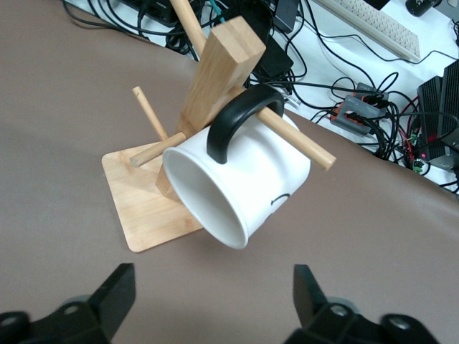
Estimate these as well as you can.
Tell me how far the end effector's fingertips are from the cup at <234, 171>.
Answer: 2.8 in
